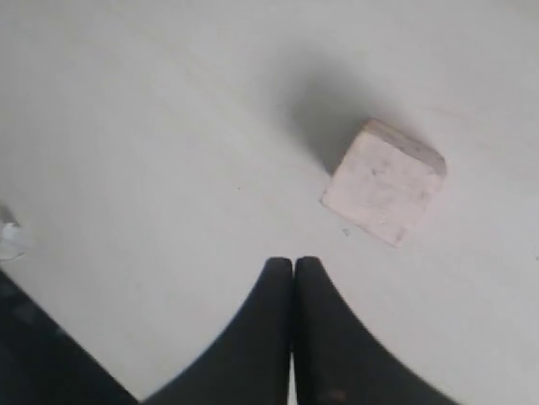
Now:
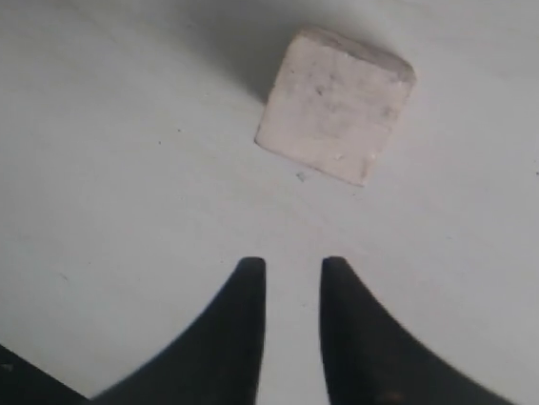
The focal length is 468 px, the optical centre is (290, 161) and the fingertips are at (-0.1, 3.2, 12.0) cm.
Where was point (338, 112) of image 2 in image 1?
[386, 190]
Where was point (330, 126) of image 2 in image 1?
[378, 199]
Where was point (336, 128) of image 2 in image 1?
[383, 201]
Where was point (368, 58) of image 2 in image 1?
[413, 154]
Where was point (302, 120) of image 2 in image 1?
[357, 191]
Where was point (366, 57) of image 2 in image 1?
[412, 153]
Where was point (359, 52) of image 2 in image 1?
[407, 149]
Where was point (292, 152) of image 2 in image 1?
[347, 214]
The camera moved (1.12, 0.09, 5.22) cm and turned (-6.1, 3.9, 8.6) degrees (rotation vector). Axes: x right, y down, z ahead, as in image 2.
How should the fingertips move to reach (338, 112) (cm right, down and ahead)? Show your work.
Same point in image 1: (386, 190)
Lens distortion: small
Without the rotation = (386, 190) rotated by (6.1, -3.9, -8.6) degrees = (353, 128)
Shift in y = 128 − 112 = 16 px
Pixels from centre = 128 − 161 = -33 px
Depth = (focal length × move down − pixels from centre × move ahead) / shift = (468 × 0.09 − (-33) × 5.22) / 16 = (42.12 − (-172.26)) / 16 = 214.38 / 16 = 13.4 cm
Right of the camera = (x − centre x) × depth / focal length = (338 − 290) × 13.4 / 468 = 1.4 cm
Down from the camera = (y − centre y) × depth / focal length = (112 − 161) × 13.4 / 468 = -1.4 cm
From the fingertips = (right, down, depth) − fingertips = (1.4, -1.4, 13.4) − (-0.1, 3.2, 12.0) = (1.5, -4.6, 1.4) cm
If I closed now, would that point be between the fingertips? no
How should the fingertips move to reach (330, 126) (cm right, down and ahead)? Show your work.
Same point in image 1: (378, 199)
Lens distortion: small
Without the rotation = (378, 199) rotated by (6.1, -3.9, -8.6) degrees = (346, 138)
Shift in x = 346 − 330 = 16 px
Pixels from centre = 346 − 290 = 56 px
Depth = (focal length × move right − pixels from centre × move ahead) / shift = (468 × 1.12 − 56 × 5.22) / 16 = (524.16 − 292.32) / 16 = 231.84 / 16 = 14.5 cm
Right of the camera = (x − centre x) × depth / focal length = (330 − 290) × 14.5 / 468 = 1.2 cm
Down from the camera = (y − centre y) × depth / focal length = (126 − 161) × 14.5 / 468 = -1.1 cm
From the fingertips = (right, down, depth) − fingertips = (1.2, -1.1, 14.5) − (-0.1, 3.2, 12.0) = (1.3, -4.3, 2.5) cm
If I closed now, would that point be between the fingertips? no
